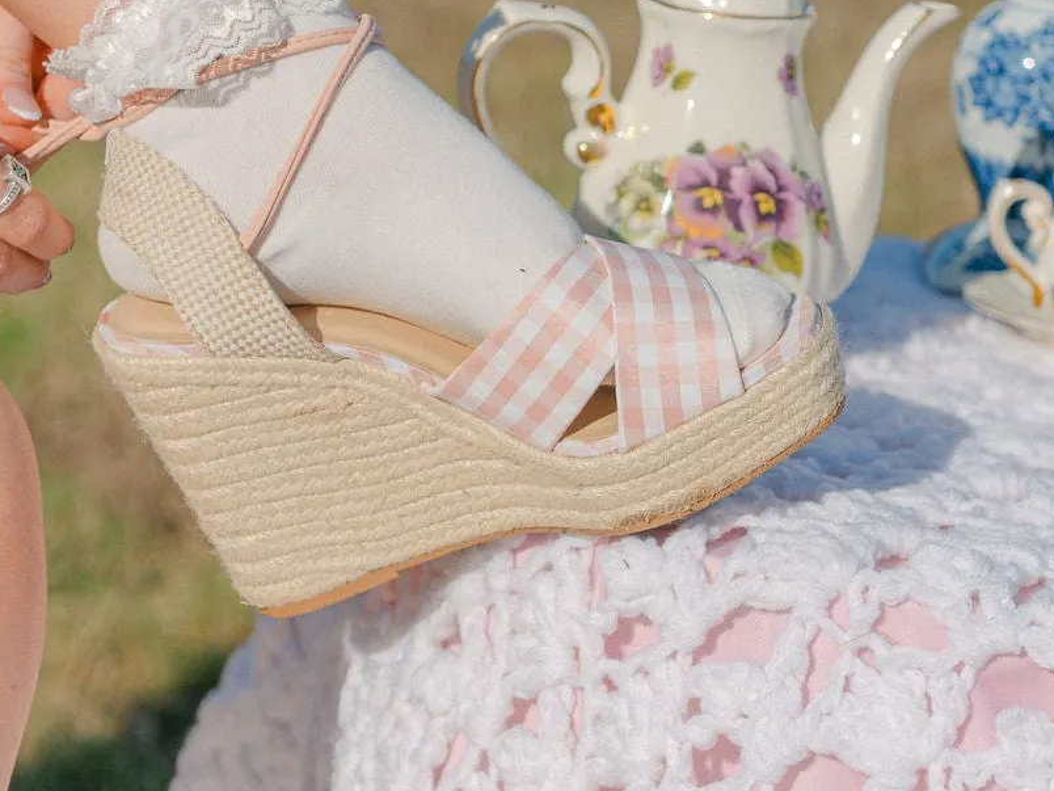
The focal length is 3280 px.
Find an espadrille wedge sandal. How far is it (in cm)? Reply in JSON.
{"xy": [430, 405], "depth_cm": 104.5}
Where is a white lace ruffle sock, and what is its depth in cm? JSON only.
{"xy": [371, 148], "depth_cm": 105.1}
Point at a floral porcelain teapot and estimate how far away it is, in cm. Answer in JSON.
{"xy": [721, 112], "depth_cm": 121.1}
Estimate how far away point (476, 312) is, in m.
1.06
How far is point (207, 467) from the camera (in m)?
1.05
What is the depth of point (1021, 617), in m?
1.00
